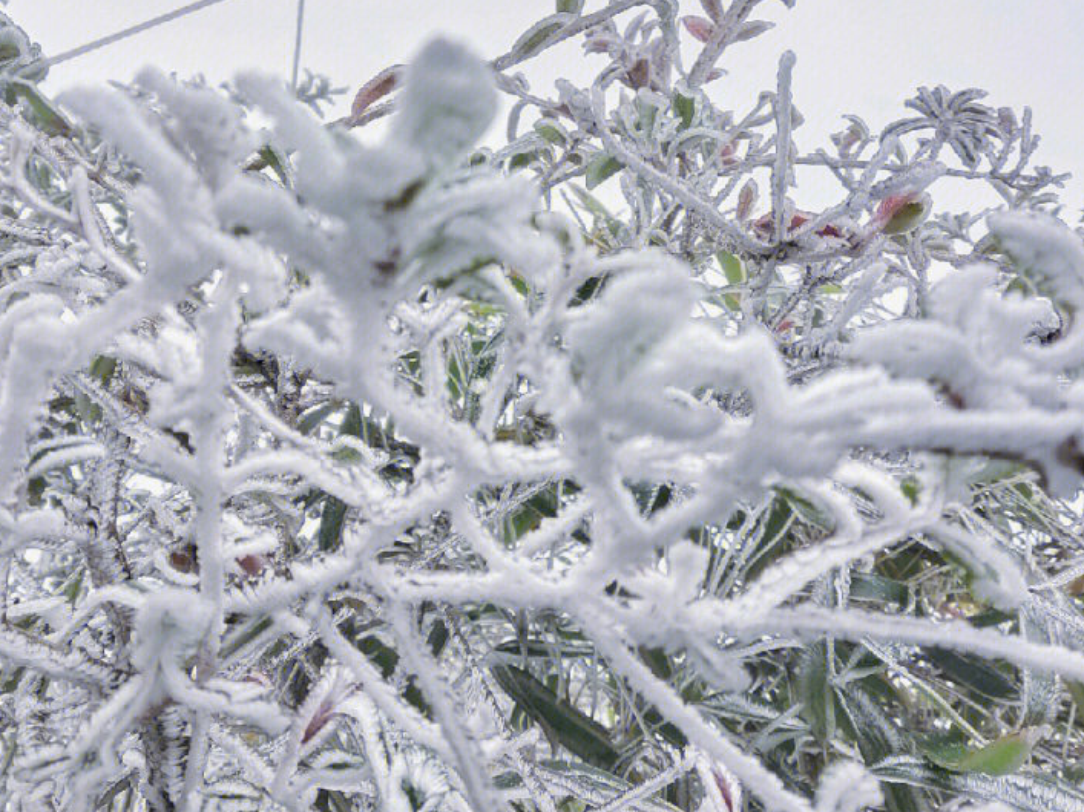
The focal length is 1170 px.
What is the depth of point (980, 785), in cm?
39.2
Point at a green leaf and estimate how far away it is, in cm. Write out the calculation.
Position in the image: (557, 717)
Edge pixels: (494, 667), (615, 763)
Apparent size = √((615 - 494)² + (763 - 667)²) = 154 px
True size ≈ 6.4 cm
Distance = focal length × true size / apparent size = 1170 × 6.4 / 154 = 48.6 cm
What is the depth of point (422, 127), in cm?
19.6
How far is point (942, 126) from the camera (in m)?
0.49
